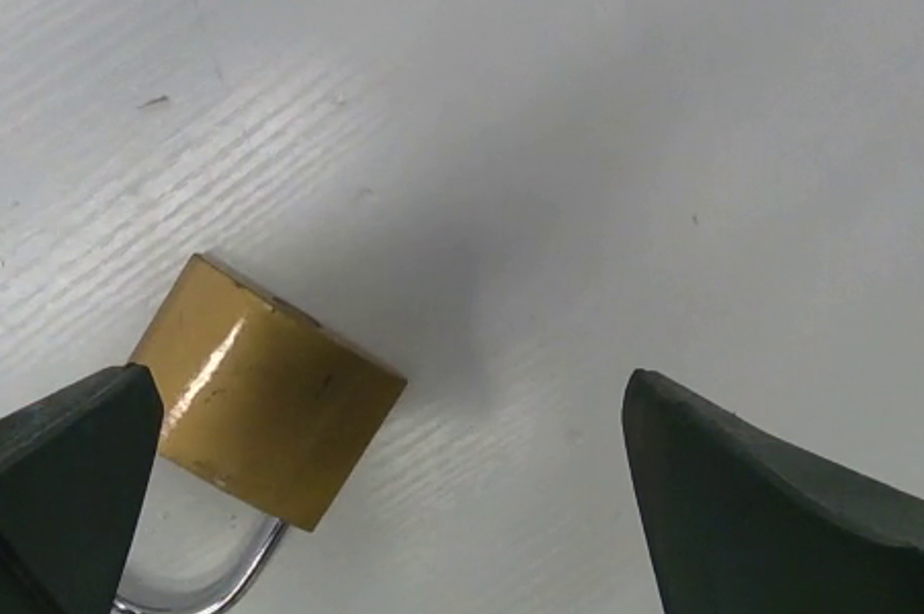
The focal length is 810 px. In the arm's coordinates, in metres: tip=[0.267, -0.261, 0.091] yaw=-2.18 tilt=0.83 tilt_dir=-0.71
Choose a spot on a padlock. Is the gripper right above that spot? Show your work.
Padlock: at (271, 410)
Spot straight below the gripper: (369, 332)
Offset right in the image ≈ -0.026 m
Offset up in the image ≈ -0.018 m
Image right, in the arm's axes = (cos(yaw), sin(yaw)) = (cos(-2.18), sin(-2.18)) = (-0.572, -0.820)
Image up, in the arm's axes = (-sin(yaw), cos(yaw)) = (0.820, -0.572)
Move = offset right × image right + offset up × image up = -0.026 × (-0.572, -0.820) + (-0.018) × (0.820, -0.572) = (0.000, 0.032) m
Goal = tip + move = (0.267, -0.261) + (0.000, 0.032) = (0.267, -0.229) m
Distance to move = √(0.000² + 0.032²) = 0.032 m
Lined up (within 0.02 m)? 0.032 ≥ 0.02, so no
